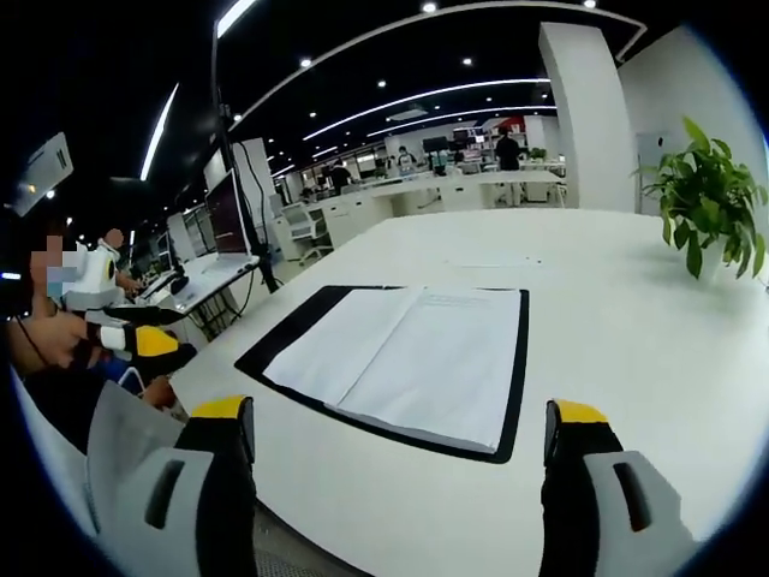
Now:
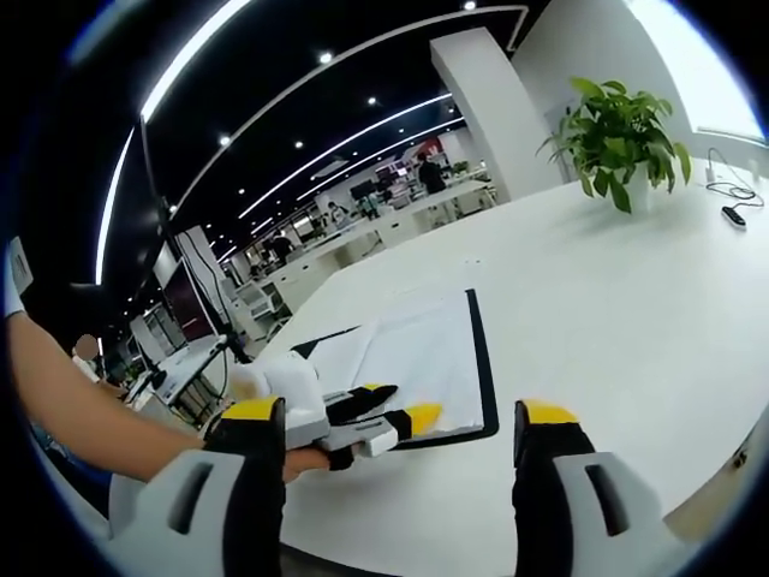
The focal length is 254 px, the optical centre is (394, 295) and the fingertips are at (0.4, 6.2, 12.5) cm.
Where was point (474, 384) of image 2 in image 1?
[502, 397]
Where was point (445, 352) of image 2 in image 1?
[483, 351]
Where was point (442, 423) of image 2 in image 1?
[460, 432]
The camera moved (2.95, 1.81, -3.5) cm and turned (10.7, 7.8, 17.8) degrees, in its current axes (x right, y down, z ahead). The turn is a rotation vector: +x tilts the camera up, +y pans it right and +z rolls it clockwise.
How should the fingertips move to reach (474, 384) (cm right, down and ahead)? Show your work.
Match in image 1: (502, 397)
Lens distortion: too large to triangulate
Depth ≈ 26.4 cm
Right of the camera ≈ 8.9 cm
Down from the camera ≈ 10.0 cm
Offset = (right, down, depth) − fingertips = (8.9, 10.0, 26.4) − (0.4, 6.2, 12.5) = (8.5, 3.8, 13.9) cm
Between the fingers? no
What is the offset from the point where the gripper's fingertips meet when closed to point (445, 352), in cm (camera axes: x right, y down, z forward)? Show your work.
Match in image 1: (483, 351)
Lens distortion: too large to triangulate
Depth ≈ 33.8 cm
Right of the camera ≈ 6.9 cm
Down from the camera ≈ 7.9 cm
Offset = (right, down, depth) − fingertips = (6.9, 7.9, 33.8) − (0.4, 6.2, 12.5) = (6.5, 1.7, 21.3) cm
Between the fingers? no
